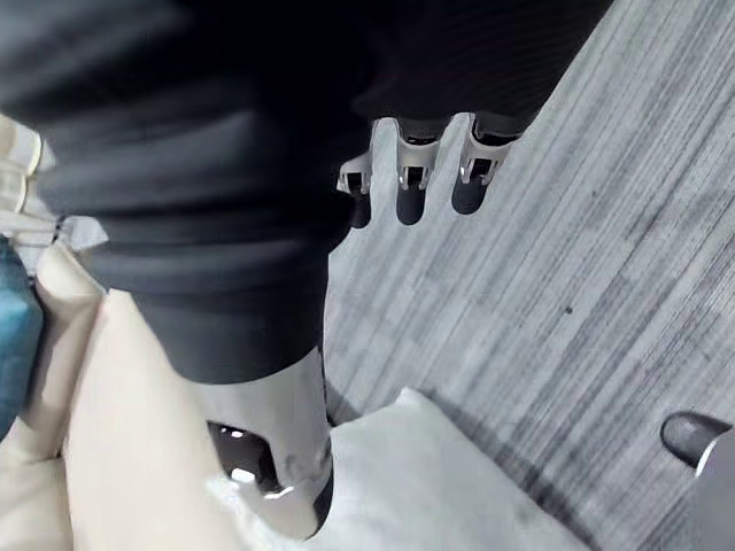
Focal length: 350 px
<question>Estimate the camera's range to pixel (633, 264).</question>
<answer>It's 49.6 centimetres away.</answer>
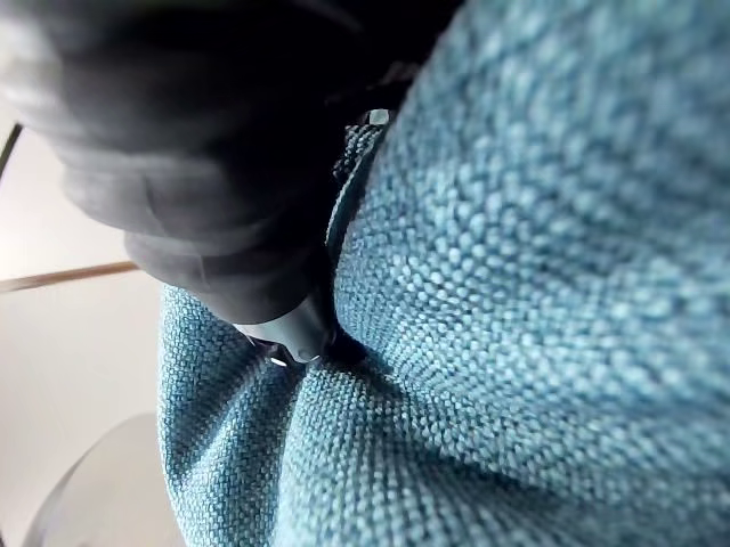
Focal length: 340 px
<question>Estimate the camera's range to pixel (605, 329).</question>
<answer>It's 5.2 centimetres away.</answer>
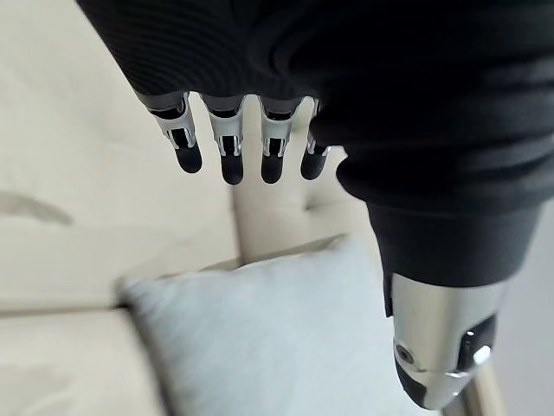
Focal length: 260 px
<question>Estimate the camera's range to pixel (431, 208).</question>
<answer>It's 6.2 centimetres away.</answer>
